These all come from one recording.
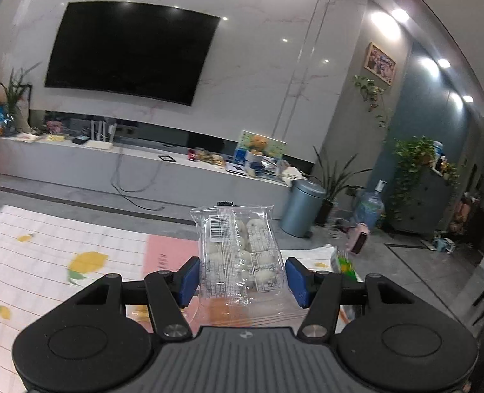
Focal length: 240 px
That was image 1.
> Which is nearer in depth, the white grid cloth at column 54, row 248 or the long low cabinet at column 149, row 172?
The white grid cloth.
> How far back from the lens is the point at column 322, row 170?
2.06 metres.
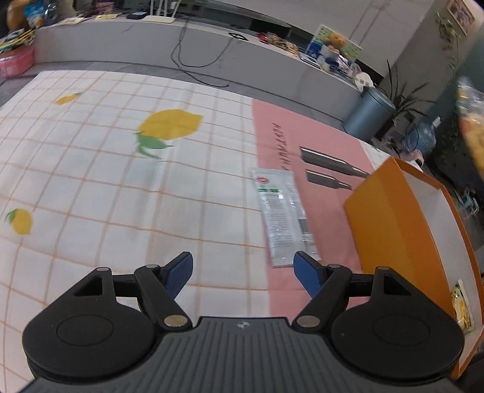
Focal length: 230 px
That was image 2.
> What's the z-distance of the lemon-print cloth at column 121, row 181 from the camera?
0.23 metres.
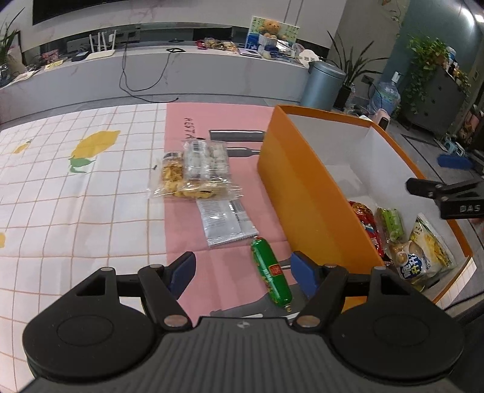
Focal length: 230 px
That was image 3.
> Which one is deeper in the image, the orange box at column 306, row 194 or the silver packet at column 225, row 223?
The silver packet.
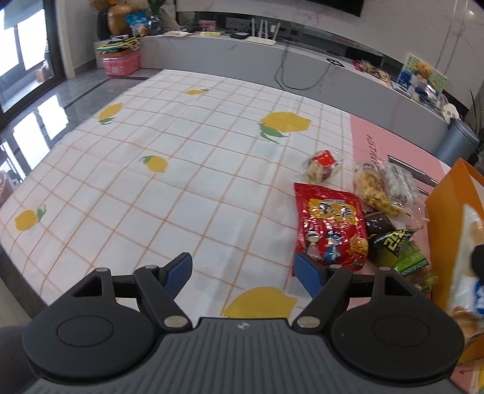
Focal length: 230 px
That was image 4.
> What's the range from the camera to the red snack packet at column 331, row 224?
0.22 metres.
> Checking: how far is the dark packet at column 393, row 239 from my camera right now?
0.20 metres.
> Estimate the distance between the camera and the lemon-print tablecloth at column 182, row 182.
0.28 metres.
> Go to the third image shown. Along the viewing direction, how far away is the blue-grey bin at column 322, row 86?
1.31 metres.
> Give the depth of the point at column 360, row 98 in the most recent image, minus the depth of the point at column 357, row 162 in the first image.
-0.96 metres.
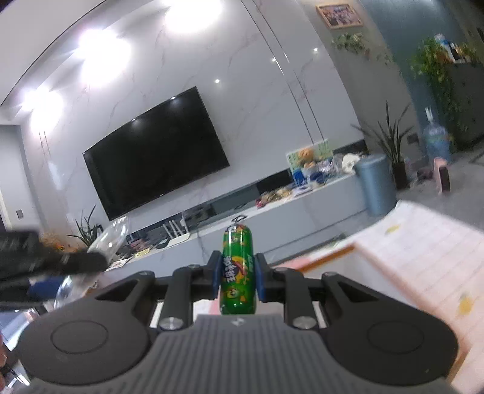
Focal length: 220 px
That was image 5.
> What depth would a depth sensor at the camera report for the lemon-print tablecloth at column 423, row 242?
0.38 metres.
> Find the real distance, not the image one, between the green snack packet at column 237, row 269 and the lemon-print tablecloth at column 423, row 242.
0.50 metres.
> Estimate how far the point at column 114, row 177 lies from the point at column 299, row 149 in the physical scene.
1.55 metres.
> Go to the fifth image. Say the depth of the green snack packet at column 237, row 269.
0.11 metres.
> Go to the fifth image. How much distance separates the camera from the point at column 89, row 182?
1.77 metres.
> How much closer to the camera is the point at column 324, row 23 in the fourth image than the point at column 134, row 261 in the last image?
0.58 metres.
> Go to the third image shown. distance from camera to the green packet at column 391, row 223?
0.29 metres.
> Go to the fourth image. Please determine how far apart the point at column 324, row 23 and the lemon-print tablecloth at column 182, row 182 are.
1.59 metres.
